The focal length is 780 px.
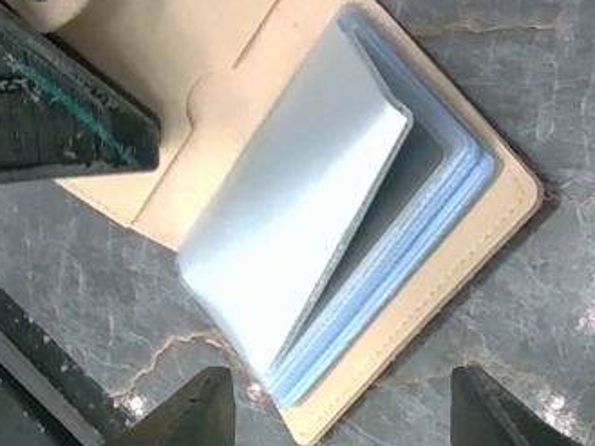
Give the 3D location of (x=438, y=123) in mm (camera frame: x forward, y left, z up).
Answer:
(194, -35, 24)

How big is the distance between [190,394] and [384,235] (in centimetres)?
9.0

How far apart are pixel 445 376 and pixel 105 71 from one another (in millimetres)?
137

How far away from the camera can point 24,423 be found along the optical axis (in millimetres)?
334

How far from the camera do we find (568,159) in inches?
7.16

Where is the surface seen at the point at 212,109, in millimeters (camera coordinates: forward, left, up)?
(240, 25, 34)

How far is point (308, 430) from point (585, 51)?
4.90 inches

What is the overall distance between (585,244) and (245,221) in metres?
0.096

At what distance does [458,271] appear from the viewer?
190 mm

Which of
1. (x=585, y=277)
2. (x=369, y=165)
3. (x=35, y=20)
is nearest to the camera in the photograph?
(x=585, y=277)

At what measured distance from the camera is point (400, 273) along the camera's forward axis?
199mm

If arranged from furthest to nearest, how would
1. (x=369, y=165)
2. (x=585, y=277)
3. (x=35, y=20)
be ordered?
(x=35, y=20)
(x=369, y=165)
(x=585, y=277)

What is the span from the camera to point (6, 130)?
0.670 feet

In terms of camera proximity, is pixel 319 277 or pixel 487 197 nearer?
pixel 487 197

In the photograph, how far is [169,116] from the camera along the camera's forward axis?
24.5 cm

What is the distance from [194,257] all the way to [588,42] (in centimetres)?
12.8

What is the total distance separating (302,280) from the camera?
0.213 meters

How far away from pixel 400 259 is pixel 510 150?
38mm

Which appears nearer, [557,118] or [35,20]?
[557,118]

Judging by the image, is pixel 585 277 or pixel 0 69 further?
pixel 0 69

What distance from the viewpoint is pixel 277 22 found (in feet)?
0.752

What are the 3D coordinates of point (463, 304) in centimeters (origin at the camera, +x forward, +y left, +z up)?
(19.8, -4.3, -2.1)

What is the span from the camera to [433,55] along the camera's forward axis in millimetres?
209
